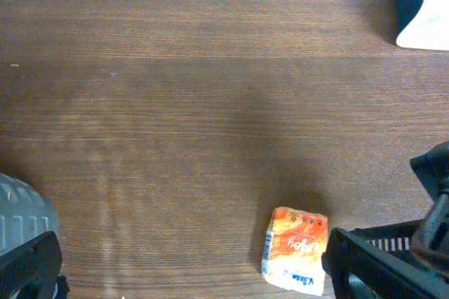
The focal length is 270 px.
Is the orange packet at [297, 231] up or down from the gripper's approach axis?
Down.

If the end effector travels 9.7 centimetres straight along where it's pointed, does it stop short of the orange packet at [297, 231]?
Yes.

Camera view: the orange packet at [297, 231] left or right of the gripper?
right

